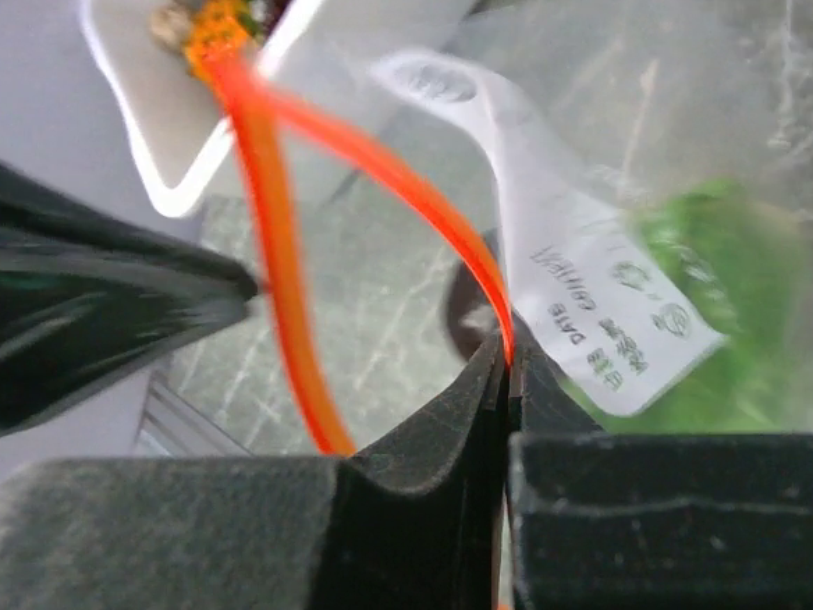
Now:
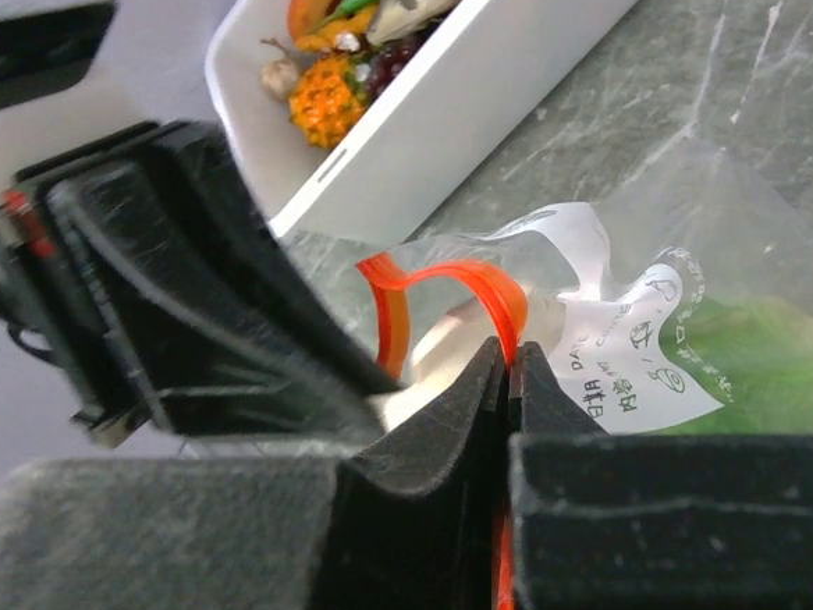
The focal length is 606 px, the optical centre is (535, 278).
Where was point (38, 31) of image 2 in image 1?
moved
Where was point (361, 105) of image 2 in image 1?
[261, 45]
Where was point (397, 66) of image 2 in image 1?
[290, 0]
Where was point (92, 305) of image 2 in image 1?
out of view
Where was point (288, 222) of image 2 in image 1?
[194, 190]
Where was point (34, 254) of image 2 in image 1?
moved
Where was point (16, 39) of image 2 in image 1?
moved
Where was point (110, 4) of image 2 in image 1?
moved
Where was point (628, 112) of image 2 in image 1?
[553, 28]
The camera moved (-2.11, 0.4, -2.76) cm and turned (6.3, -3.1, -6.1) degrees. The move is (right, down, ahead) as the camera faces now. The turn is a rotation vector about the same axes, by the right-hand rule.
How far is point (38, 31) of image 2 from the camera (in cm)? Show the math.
In image 1: it moved, so can't triangulate
Depth: about 15.0 cm
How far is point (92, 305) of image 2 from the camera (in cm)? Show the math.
In image 1: out of view, so can't triangulate
Depth: about 18.5 cm
